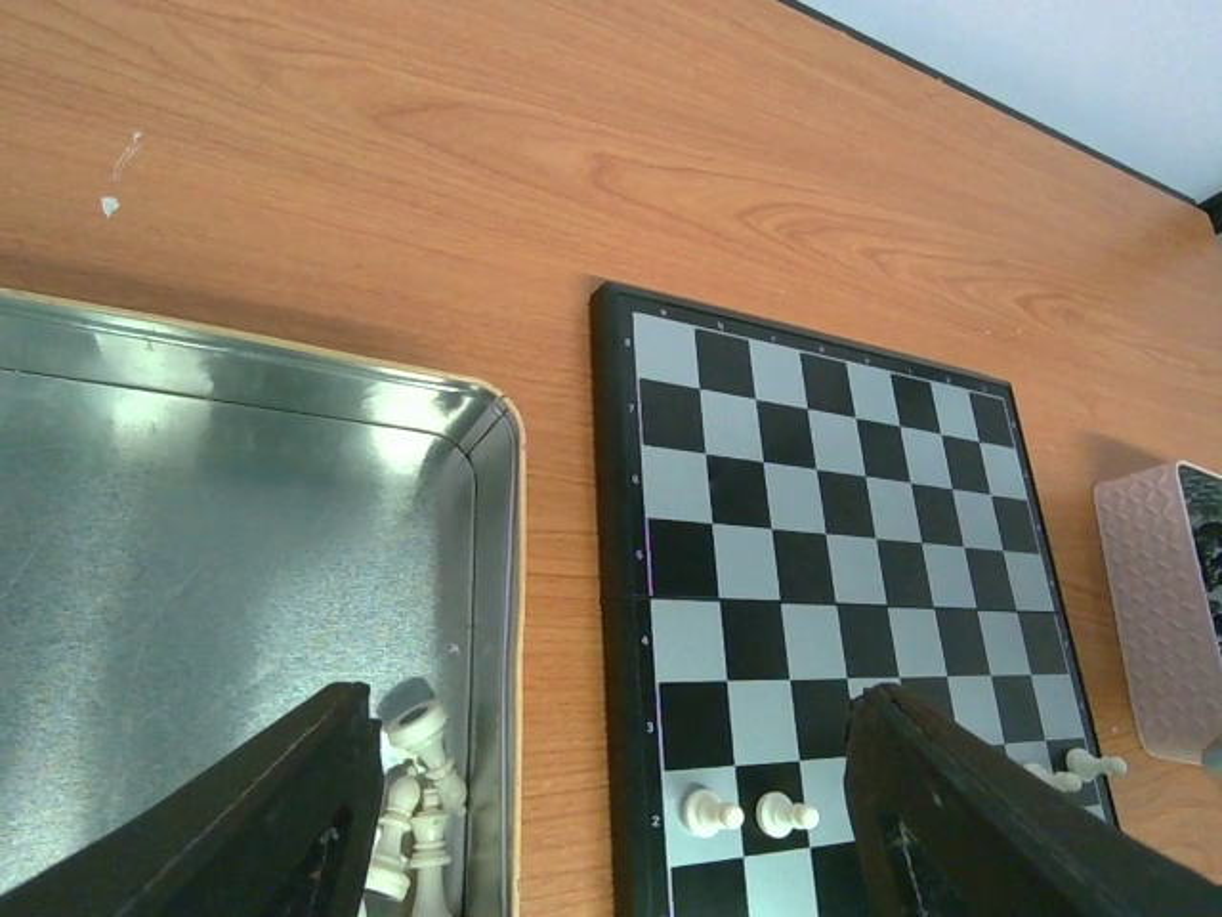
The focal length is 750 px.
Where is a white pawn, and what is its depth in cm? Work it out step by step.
Location: (778, 812)
Opposite edges: (758, 806), (808, 829)
Span in the image = √((808 − 758)² + (829 − 806)²) = 55 px
Physical span ≈ 2.0 cm
Depth = focal length × physical span / span in the image = 750 × 2.0 / 55 = 27.3 cm
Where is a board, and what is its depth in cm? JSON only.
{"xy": [821, 526], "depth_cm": 34.7}
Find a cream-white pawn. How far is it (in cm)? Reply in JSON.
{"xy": [1079, 763], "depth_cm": 36.7}
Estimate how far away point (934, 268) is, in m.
0.488
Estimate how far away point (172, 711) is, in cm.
22.2
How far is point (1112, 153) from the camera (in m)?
0.717
